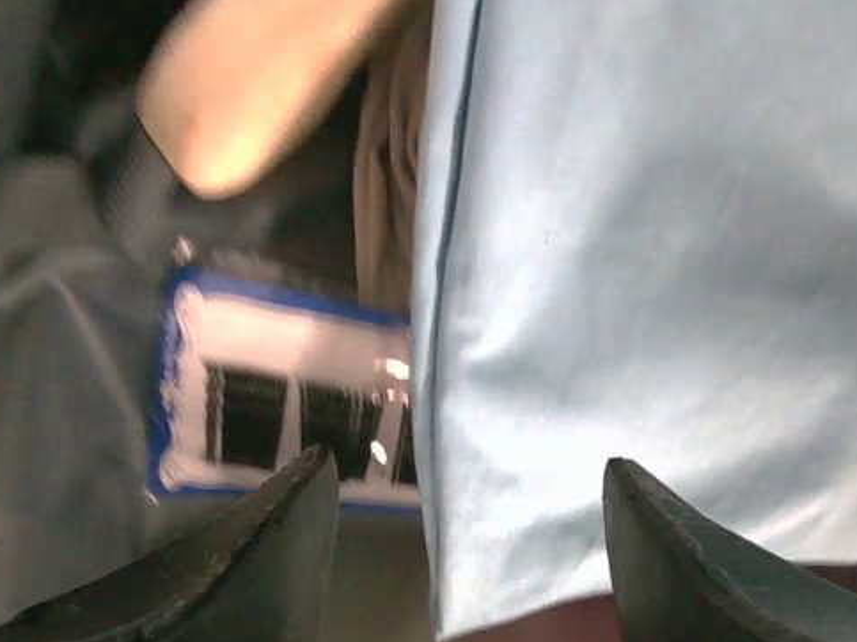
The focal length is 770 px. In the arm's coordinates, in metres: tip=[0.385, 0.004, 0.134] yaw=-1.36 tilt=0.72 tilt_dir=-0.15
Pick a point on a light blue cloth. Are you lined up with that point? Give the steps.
Light blue cloth: at (724, 300)
Where the gripper would land if lowered vertically: (383, 383)
Gap right in the picture ≈ 0.097 m
Gap up in the picture ≈ 0.024 m
Picture right, in the arm's axes = (cos(yaw), sin(yaw)) = (cos(-1.36), sin(-1.36)) = (0.209, -0.978)
Picture up, in the arm's axes = (-sin(yaw), cos(yaw)) = (0.978, 0.209)
Move = gap right × picture right + gap up × picture up = 0.097 × (0.209, -0.978) + 0.024 × (0.978, 0.209) = (0.044, -0.090) m
Goal = tip + move = (0.385, 0.004) + (0.044, -0.090) = (0.429, -0.086) m
Distance to move = √(0.044² + (-0.090)²) = 0.100 m
Lined up (within 0.02 m)? 0.100 ≥ 0.02, so no
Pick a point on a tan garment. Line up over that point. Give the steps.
Tan garment: at (385, 171)
Where the gripper would land if lowered vertically: (383, 383)
Gap right in the picture ≈ 0.005 m
Gap up in the picture ≈ 0.062 m
Picture right, in the arm's axes = (cos(yaw), sin(yaw)) = (cos(-1.36), sin(-1.36)) = (0.209, -0.978)
Picture up, in the arm's axes = (-sin(yaw), cos(yaw)) = (0.978, 0.209)
Move = gap right × picture right + gap up × picture up = 0.005 × (0.209, -0.978) + 0.062 × (0.978, 0.209) = (0.062, 0.008) m
Goal = tip + move = (0.385, 0.004) + (0.062, 0.008) = (0.447, 0.012) m
Distance to move = √(0.062² + 0.008²) = 0.063 m
Lined up already (within 0.02 m)? 0.063 ≥ 0.02, so no
